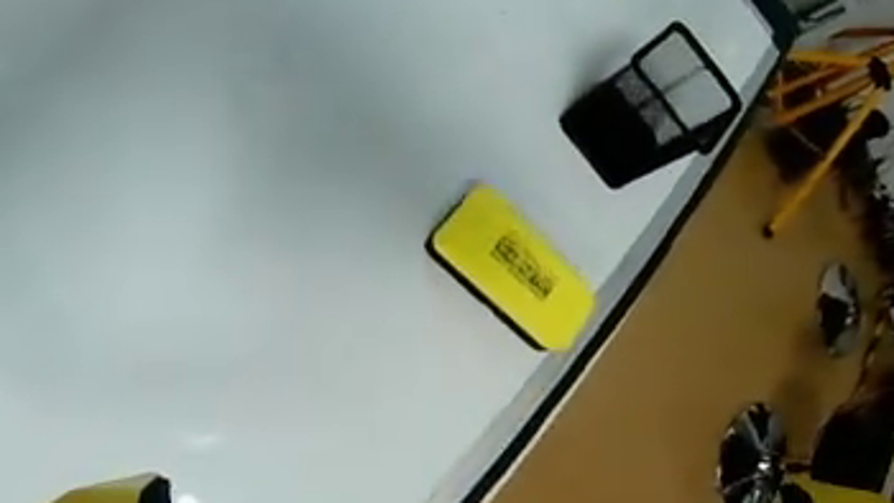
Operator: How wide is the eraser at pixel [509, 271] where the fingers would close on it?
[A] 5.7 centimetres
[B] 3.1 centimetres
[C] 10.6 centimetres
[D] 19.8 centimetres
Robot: [A] 5.7 centimetres
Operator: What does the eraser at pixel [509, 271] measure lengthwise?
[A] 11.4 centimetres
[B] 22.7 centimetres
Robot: [A] 11.4 centimetres
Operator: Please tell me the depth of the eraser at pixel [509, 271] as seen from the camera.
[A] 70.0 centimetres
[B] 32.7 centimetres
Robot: [B] 32.7 centimetres
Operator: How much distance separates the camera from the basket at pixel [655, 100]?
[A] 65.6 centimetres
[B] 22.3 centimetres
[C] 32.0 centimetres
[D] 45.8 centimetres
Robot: [C] 32.0 centimetres
